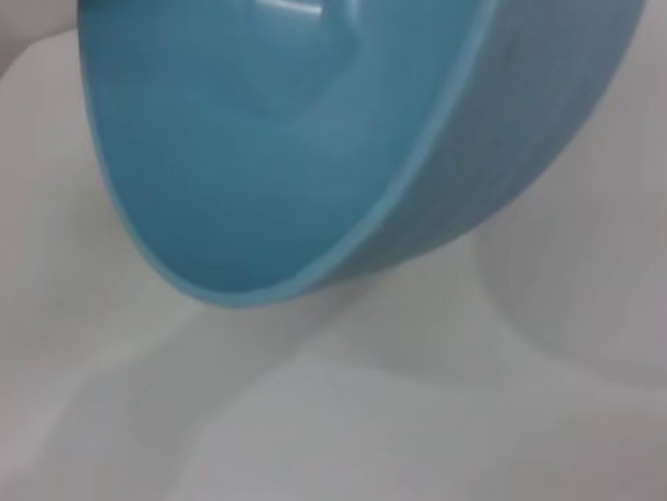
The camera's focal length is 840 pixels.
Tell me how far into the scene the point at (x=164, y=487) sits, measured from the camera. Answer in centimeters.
Approx. 38.9 centimeters.
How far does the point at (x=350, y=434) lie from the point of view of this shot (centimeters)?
Approx. 35.0 centimeters.
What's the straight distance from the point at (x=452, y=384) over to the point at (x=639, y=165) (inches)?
Approx. 4.6 inches.
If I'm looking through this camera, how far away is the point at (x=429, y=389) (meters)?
Approx. 0.341 meters.
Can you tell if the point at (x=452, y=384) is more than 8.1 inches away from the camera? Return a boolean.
True
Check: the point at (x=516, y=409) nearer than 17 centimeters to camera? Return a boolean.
False
